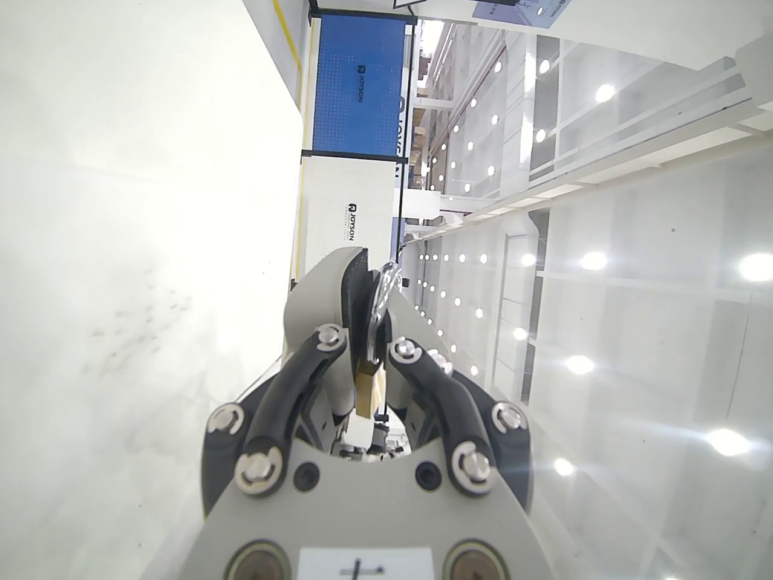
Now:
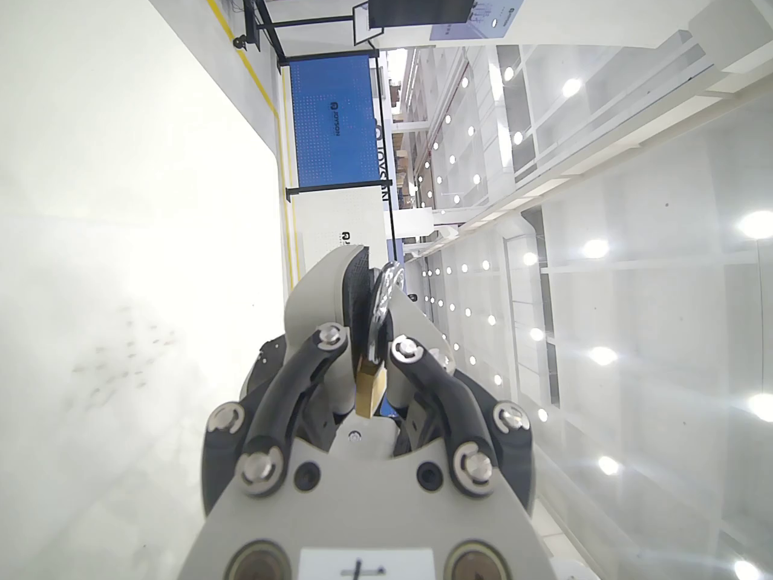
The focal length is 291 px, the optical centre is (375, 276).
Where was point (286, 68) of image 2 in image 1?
[317, 20]
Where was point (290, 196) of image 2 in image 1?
[302, 158]
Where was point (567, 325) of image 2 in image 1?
[551, 330]
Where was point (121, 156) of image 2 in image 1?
[160, 104]
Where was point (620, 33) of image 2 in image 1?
[665, 48]
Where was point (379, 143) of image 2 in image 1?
[400, 116]
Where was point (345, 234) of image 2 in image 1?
[352, 206]
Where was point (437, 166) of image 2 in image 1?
[453, 150]
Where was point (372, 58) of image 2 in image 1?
[409, 25]
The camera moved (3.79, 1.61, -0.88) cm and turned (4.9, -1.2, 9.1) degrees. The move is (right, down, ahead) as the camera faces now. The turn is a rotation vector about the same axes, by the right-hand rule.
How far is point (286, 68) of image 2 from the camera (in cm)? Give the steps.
Match in image 1: (317, 20)
Lens distortion: too large to triangulate
Depth ≈ 313.0 cm
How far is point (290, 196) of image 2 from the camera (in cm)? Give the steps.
Match in image 1: (302, 158)
Lens distortion: small
Without the rotation = (302, 158) rotated by (-4.9, 1.2, -9.1) degrees = (295, 198)
Shift in x = 295 − 290 = 5 px, too small to triangulate
Depth ≈ 315.9 cm
